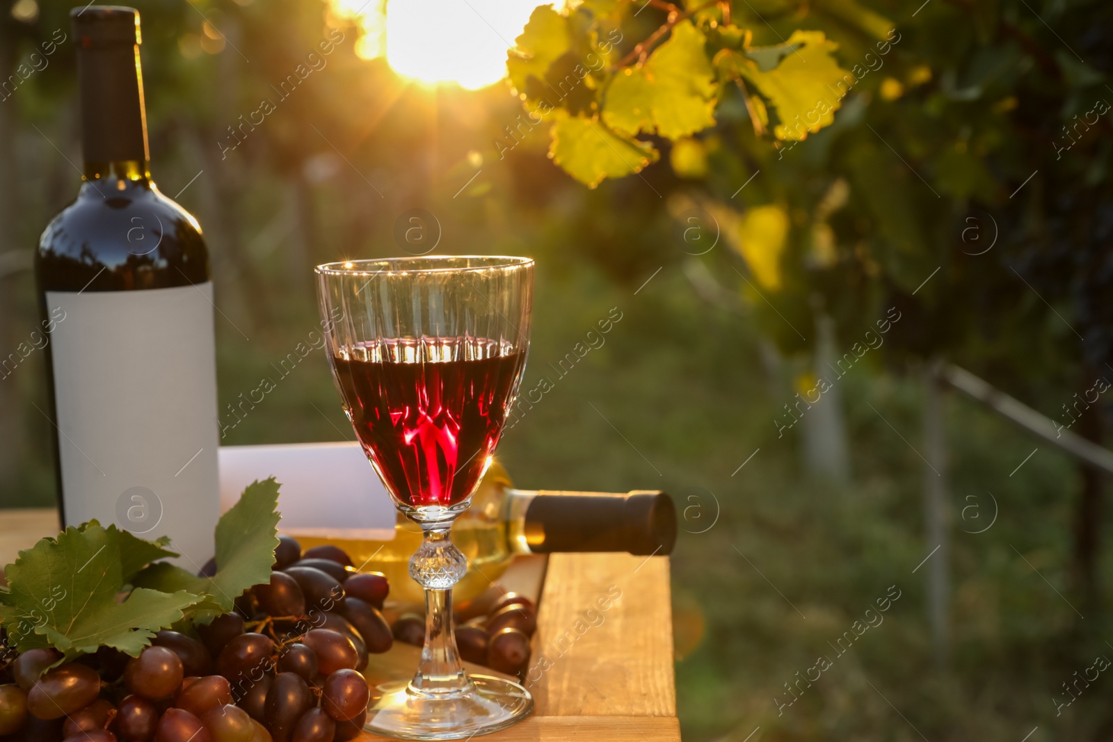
Query: How far back from the lens is the red wine in glass?
1. 304 millimeters
2. 144 millimeters
3. 642 millimeters
4. 1357 millimeters
Result: 3
Query: Figure out the length of the dark bottle cap at 601,523.
1. 34 millimeters
2. 65 millimeters
Result: 2
Query: I need the width of the dark bottle cap at 601,523.
1. 25 millimeters
2. 35 millimeters
Result: 1
Query: Length of the white wine bottle label at 138,412?
1. 71 millimeters
2. 123 millimeters
Result: 2
